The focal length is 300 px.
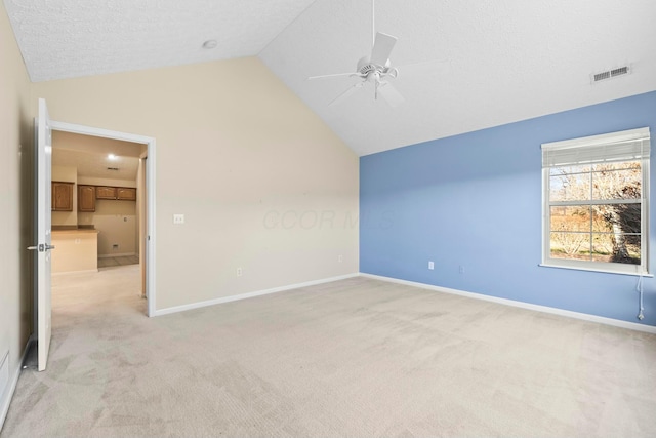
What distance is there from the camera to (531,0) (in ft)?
8.64

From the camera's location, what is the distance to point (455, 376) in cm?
221

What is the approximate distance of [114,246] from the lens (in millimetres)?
8828

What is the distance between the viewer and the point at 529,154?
3.90 meters

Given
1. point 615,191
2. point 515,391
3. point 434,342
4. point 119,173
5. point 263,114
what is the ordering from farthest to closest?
point 119,173
point 263,114
point 615,191
point 434,342
point 515,391

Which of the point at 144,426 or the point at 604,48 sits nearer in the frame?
the point at 144,426

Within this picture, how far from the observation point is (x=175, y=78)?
12.3 ft

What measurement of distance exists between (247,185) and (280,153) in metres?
0.80

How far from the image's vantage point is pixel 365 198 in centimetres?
603

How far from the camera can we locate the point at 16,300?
224 centimetres

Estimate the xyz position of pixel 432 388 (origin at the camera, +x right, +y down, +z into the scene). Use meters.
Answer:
(0.71, 1.15, 2.06)

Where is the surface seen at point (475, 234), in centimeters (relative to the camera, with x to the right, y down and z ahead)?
(217, 23, 445)

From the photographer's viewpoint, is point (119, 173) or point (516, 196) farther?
point (119, 173)

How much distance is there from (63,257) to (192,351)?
219 inches

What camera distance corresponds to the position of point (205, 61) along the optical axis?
392 centimetres

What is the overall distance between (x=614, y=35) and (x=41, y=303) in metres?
5.24

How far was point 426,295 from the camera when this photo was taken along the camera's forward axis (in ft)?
14.9

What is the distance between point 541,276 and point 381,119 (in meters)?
3.14

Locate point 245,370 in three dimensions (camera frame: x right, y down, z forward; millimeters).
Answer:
(-625, 1148, 2285)

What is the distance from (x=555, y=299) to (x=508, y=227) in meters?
1.01

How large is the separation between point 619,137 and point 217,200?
480 cm

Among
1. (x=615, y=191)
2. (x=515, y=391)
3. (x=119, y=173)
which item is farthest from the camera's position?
(x=119, y=173)
